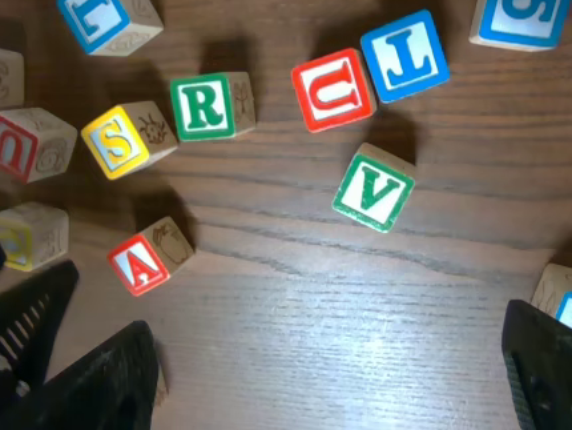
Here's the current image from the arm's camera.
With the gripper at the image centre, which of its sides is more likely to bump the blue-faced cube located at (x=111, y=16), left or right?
left
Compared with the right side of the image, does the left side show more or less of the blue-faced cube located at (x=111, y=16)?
more
